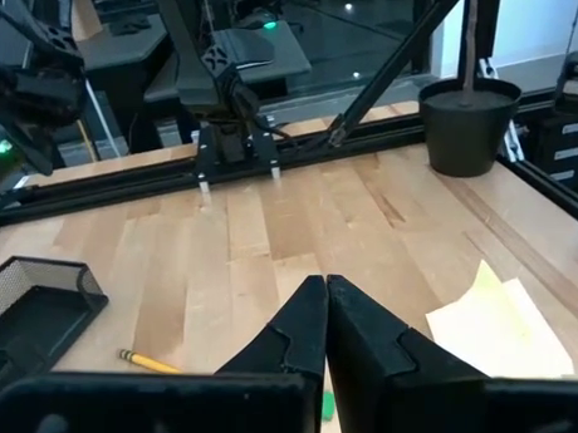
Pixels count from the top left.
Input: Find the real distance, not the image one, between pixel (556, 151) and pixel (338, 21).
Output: Estimated: 352.6 centimeters.
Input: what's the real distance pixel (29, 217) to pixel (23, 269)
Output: 19.0 centimeters
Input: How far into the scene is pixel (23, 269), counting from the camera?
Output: Approximately 43.1 centimeters.
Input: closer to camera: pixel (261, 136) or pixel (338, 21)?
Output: The closer one is pixel (261, 136).
